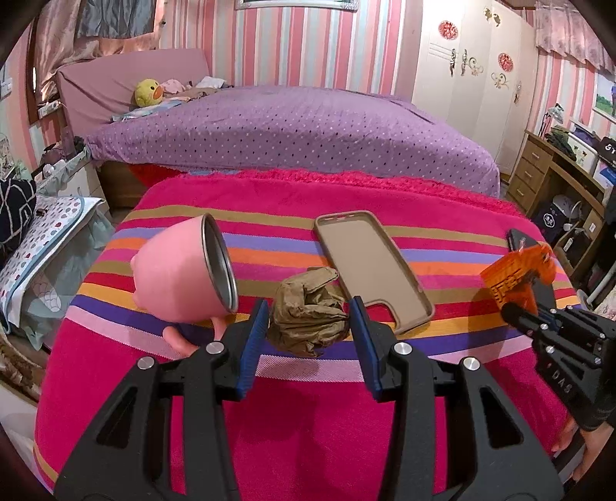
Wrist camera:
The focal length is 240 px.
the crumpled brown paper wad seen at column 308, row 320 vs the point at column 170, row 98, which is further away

The point at column 170, row 98

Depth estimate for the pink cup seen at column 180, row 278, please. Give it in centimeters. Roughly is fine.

About 13 cm

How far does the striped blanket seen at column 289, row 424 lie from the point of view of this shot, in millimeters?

About 124 mm

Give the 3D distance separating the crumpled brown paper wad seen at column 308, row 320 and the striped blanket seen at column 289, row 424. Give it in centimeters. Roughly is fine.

About 9 cm

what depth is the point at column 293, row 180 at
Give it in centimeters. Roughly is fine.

About 30 cm

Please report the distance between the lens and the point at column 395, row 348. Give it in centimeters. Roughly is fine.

About 7 cm

